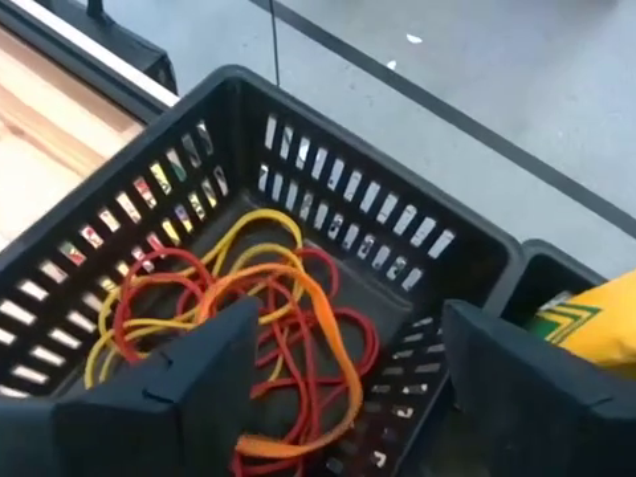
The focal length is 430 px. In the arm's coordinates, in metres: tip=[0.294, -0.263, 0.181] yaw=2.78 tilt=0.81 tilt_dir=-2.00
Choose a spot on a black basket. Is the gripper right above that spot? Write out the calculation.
Black basket: at (247, 151)
Where the gripper would land: (340, 348)
Offset right in the image ~ -0.036 m
Offset up in the image ~ 0.069 m
Image right, in the arm's axes = (cos(yaw), sin(yaw)) = (cos(2.78), sin(2.78)) = (-0.935, 0.354)
Image up, in the arm's axes = (-sin(yaw), cos(yaw)) = (-0.354, -0.935)
Move = offset right * image right + offset up * image up = -0.036 * (-0.935, 0.354) + 0.069 * (-0.354, -0.935) = (0.009, -0.077) m
New position = tip + move = (0.294, -0.263) + (0.009, -0.077) = (0.303, -0.340) m
Distance to move = sqrt(0.009**2 + (-0.077)**2) = 0.078 m
Lined up (within 0.02 m)? 0.078 >= 0.02, so no
